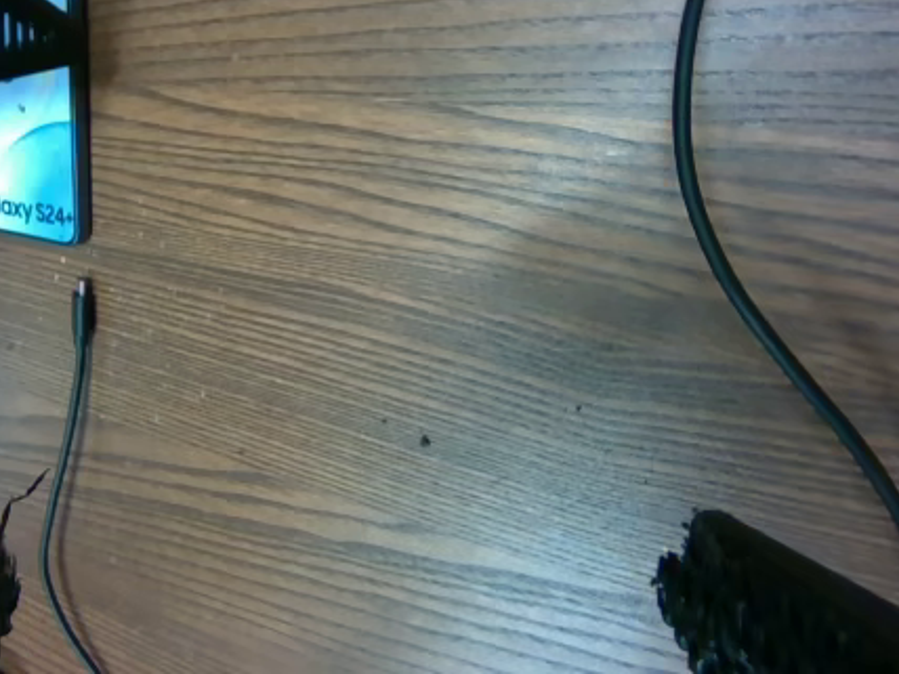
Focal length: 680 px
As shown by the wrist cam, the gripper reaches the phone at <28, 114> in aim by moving up.
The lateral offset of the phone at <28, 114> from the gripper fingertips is 0.150 meters left.
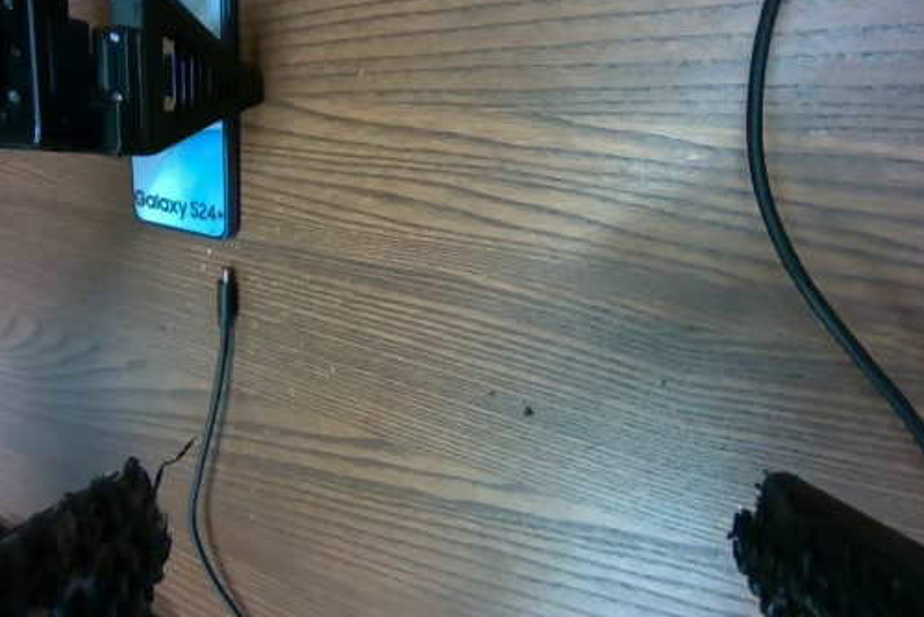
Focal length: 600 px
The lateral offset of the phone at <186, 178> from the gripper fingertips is 0.150 meters left.
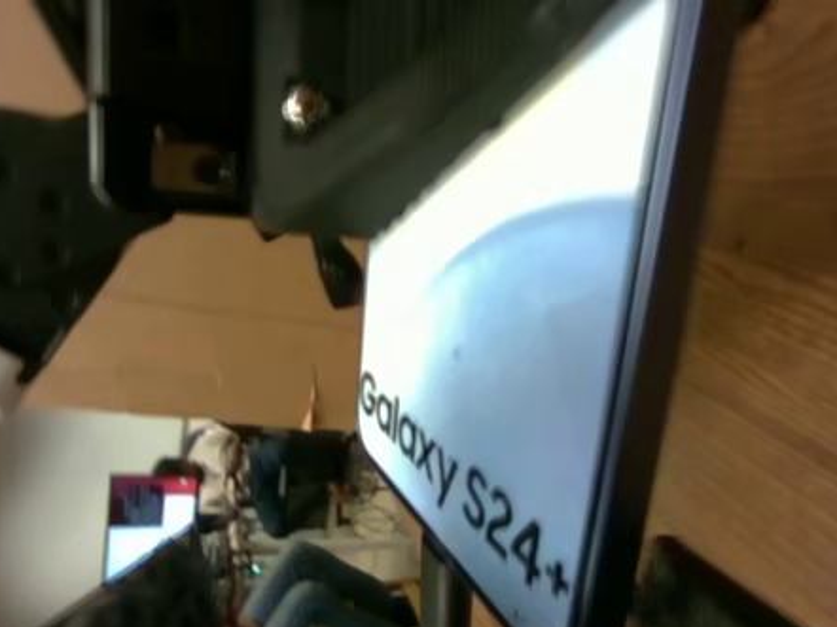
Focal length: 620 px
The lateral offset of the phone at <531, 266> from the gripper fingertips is 0.011 meters right.
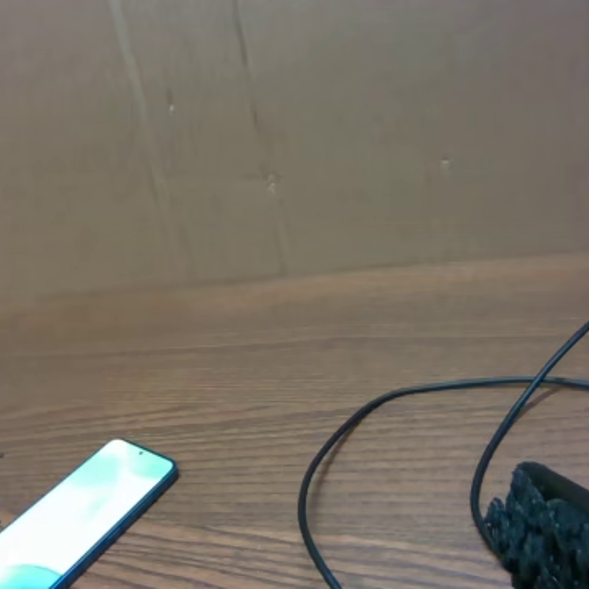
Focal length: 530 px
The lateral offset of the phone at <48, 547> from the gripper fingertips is 0.130 meters left.
